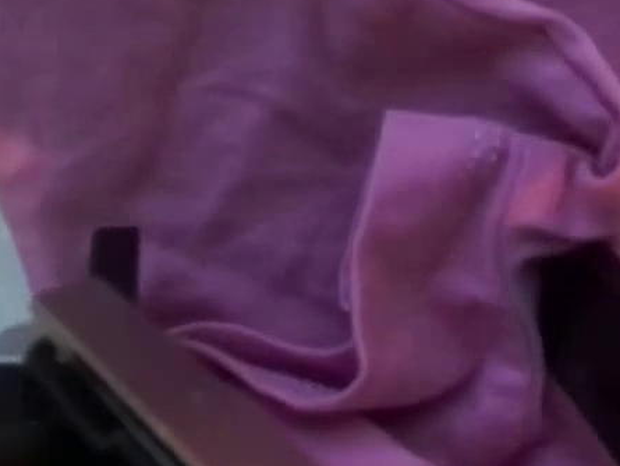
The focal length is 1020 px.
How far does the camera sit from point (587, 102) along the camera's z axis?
0.156 metres

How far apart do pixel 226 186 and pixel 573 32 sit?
5.8cm

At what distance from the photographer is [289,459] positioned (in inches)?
3.71

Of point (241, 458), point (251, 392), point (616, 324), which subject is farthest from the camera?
point (251, 392)

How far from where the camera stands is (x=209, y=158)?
0.546 ft

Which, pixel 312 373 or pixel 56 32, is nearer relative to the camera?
pixel 56 32

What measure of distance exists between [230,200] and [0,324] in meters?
0.056

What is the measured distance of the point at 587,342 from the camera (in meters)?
0.161

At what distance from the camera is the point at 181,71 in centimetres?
15.9

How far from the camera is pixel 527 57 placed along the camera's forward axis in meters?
0.155

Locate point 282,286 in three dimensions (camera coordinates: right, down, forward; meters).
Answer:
(-0.005, 0.009, 0.177)

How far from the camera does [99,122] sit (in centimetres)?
16.2

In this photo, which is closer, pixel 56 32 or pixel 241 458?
pixel 241 458

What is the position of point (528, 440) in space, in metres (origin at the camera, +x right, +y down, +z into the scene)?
(0.036, 0.035, 0.185)

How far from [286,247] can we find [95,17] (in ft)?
0.165

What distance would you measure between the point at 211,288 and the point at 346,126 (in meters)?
0.037

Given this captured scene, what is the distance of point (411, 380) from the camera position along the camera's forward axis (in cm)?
17.4

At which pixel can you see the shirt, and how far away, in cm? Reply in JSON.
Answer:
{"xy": [166, 10], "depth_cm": 15.3}
